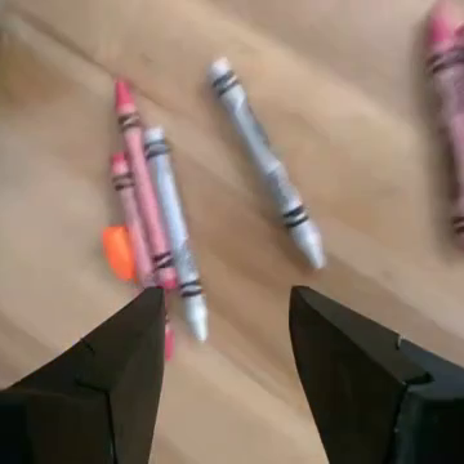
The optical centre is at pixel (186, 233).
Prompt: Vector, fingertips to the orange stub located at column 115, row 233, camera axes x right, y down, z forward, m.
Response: (-0.045, -0.017, 0.075)

